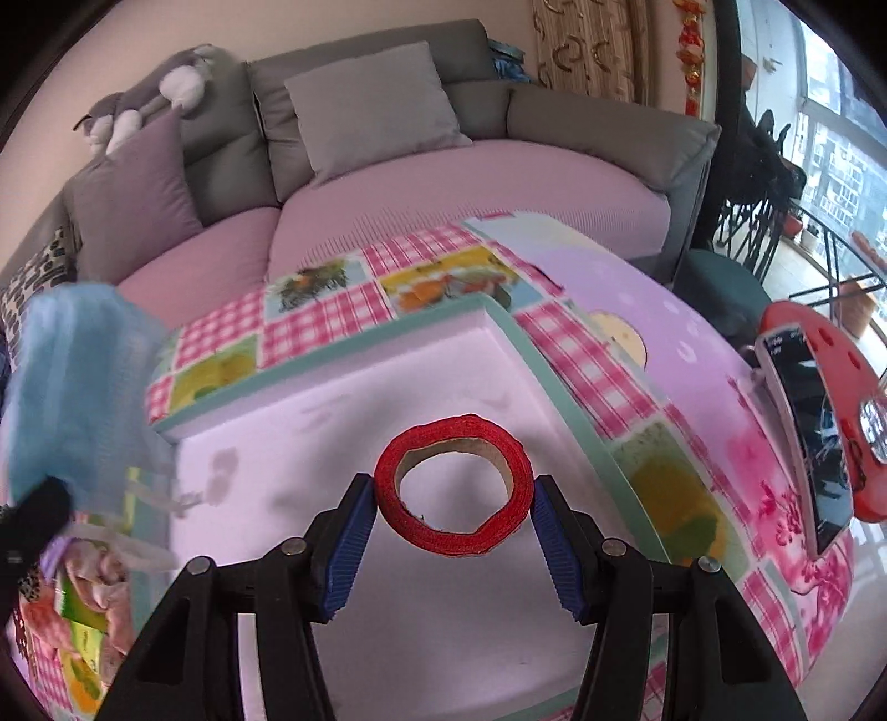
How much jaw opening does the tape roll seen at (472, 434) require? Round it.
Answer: Approximately 5 cm.
